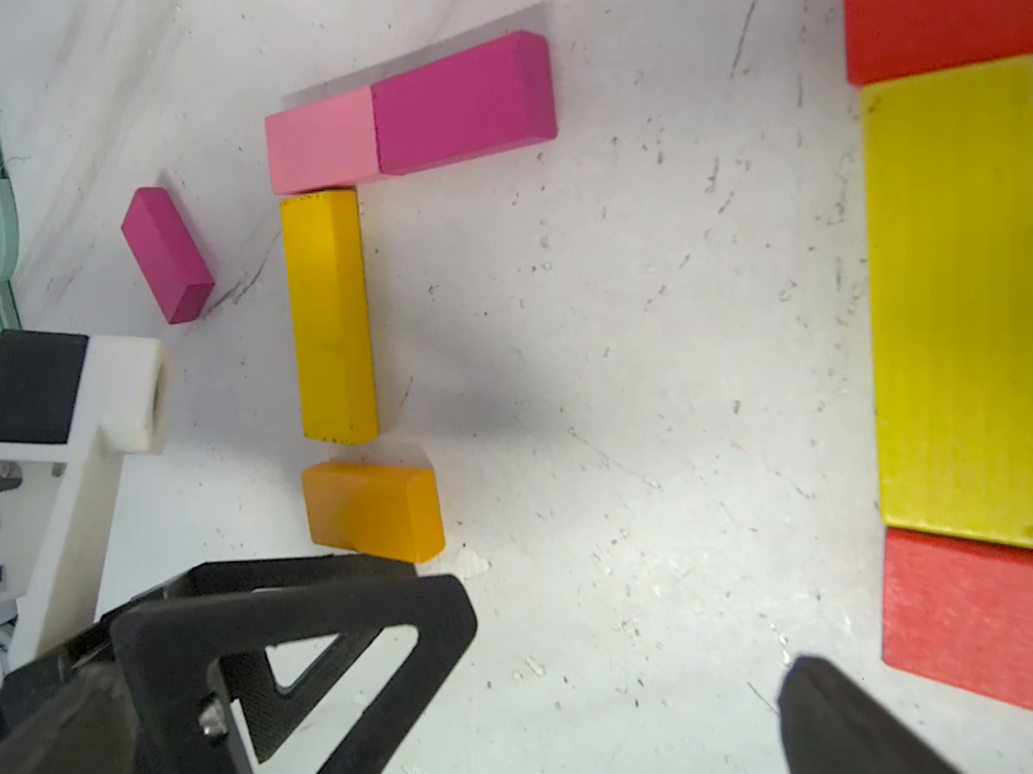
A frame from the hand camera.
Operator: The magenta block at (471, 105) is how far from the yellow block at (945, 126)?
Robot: 11.8 cm
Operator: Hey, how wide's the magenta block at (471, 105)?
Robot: 3.0 cm
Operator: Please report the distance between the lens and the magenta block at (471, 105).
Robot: 20.6 cm
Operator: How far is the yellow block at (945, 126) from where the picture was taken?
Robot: 13.7 cm
